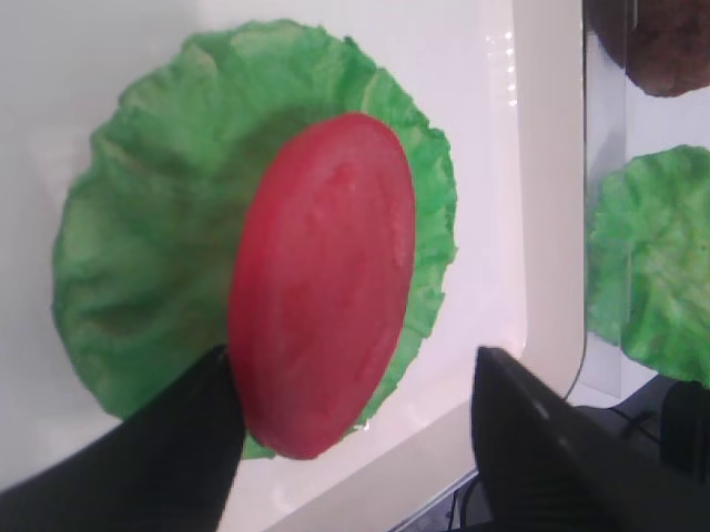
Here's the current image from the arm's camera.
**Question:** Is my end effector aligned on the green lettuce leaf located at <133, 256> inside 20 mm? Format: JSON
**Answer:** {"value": false}

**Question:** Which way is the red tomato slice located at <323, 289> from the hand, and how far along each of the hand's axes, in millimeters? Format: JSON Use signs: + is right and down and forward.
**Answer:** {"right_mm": -8, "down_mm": -19, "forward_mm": 1}

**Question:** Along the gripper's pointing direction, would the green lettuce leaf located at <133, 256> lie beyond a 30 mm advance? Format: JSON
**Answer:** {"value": false}

